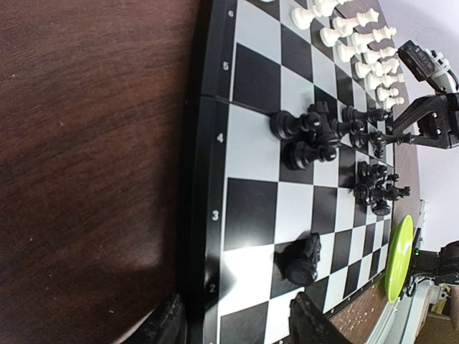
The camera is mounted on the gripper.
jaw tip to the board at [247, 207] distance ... 1.7in
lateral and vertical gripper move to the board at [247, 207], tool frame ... right: 0.2in, up: 1.2in
